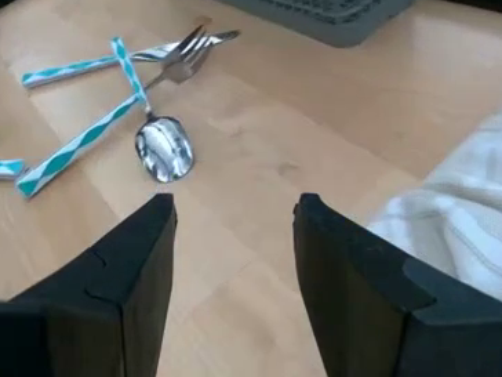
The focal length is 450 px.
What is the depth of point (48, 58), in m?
0.500
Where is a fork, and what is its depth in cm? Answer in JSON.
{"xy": [185, 60], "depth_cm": 39.8}
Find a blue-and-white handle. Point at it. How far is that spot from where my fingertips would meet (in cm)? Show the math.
Where the fingertips would meet: pixel (236, 210), depth ≈ 10.9 cm
Blue-and-white handle: pixel (39, 177), depth ≈ 33.4 cm
Forward = object depth - fingertip depth = 33.4 - 10.9 = 22.5 cm
Right of the fingertips ≈ -12.6 cm
Down from the fingertips ≈ 1.4 cm
Straight-line distance = √(forward² + right² + down²) = √(22.5² + (-12.6)² + 1.4²) = 25.8 cm
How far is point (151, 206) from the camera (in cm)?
9.5
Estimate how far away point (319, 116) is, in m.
0.300
